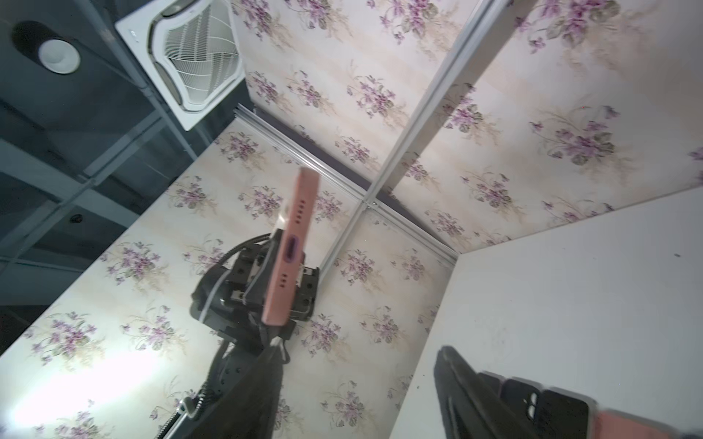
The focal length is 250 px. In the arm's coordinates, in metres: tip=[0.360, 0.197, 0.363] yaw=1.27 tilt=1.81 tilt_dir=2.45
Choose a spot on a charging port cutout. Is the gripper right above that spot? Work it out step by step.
Charging port cutout: at (292, 248)
Spot straight below the gripper: below the picture
Offset right in the picture ~ 0.016 m
Offset up in the picture ~ 0.019 m
Picture right, in the arm's axes = (cos(yaw), sin(yaw)) = (cos(1.27), sin(1.27)) = (0.296, 0.955)
Picture up, in the arm's axes = (-sin(yaw), cos(yaw)) = (-0.955, 0.296)
Move = offset right * picture right + offset up * picture up = 0.016 * (0.296, 0.955) + 0.019 * (-0.955, 0.296) = (-0.013, 0.021) m
Goal = tip + move = (0.360, 0.197) + (-0.013, 0.021) = (0.347, 0.218) m
Length of the move = sqrt((-0.013)**2 + 0.021**2) = 0.025 m
Lined up (within 0.02 m)? 0.025 >= 0.02, so no
